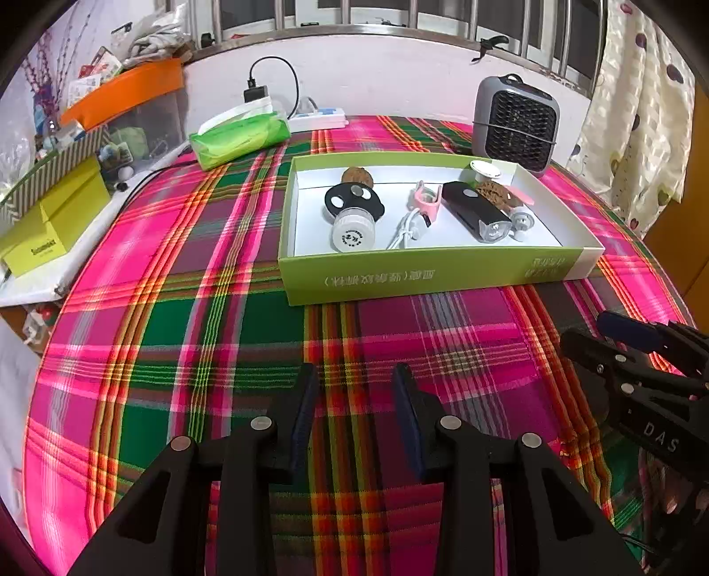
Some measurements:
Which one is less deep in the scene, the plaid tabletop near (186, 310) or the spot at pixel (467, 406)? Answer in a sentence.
The nearer to the camera, of the plaid tabletop near (186, 310) and the spot at pixel (467, 406), is the spot at pixel (467, 406).

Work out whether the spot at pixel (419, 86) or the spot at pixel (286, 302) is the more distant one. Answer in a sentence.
Looking at the spot at pixel (419, 86) and the spot at pixel (286, 302), the one further back is the spot at pixel (419, 86).

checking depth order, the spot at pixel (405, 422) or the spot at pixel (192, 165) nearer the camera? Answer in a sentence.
Of the spot at pixel (405, 422) and the spot at pixel (192, 165), the camera is closer to the spot at pixel (405, 422).

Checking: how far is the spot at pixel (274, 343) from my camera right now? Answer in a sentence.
The camera sees the spot at pixel (274, 343) at a depth of 14.0 centimetres.

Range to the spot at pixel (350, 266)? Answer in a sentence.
The z-distance from the camera to the spot at pixel (350, 266) is 13.4 centimetres.

